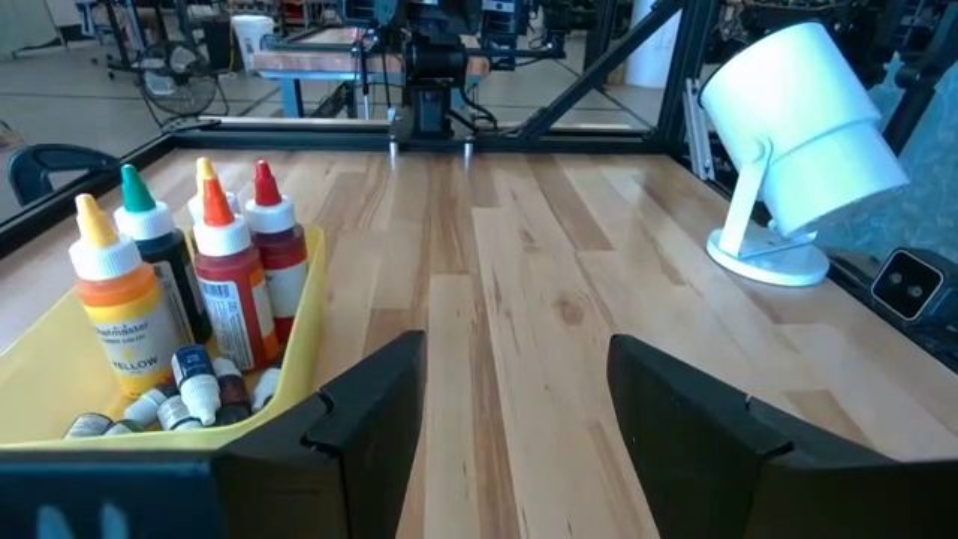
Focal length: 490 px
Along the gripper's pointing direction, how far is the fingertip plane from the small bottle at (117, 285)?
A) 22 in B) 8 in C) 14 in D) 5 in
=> D) 5 in
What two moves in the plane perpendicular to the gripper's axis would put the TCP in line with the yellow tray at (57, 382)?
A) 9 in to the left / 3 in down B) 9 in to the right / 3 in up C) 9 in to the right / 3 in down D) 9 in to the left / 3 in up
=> A) 9 in to the left / 3 in down
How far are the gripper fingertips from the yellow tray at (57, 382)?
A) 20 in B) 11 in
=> B) 11 in
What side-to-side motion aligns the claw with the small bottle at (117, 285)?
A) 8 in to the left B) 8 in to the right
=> A) 8 in to the left
